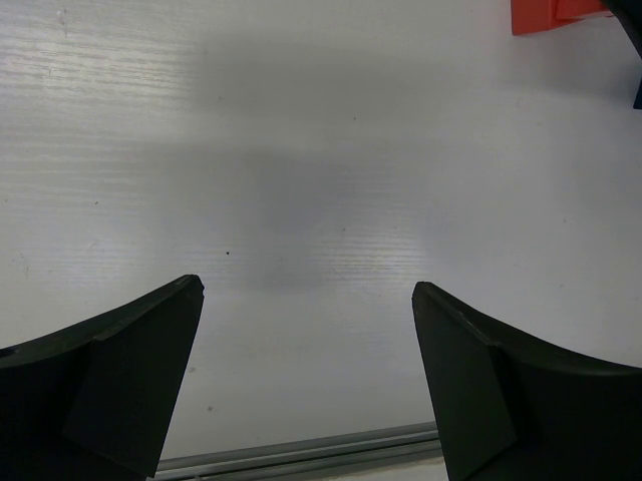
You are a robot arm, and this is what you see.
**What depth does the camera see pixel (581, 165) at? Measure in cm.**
Approximately 29.5 centimeters

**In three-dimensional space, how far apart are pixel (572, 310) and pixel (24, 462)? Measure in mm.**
Approximately 397 millimeters

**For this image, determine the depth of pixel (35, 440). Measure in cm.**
Approximately 6.6 centimeters

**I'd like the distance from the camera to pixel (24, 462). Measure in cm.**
Approximately 6.7 centimeters

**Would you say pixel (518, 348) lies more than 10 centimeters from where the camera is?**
Nope

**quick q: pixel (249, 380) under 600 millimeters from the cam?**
Yep

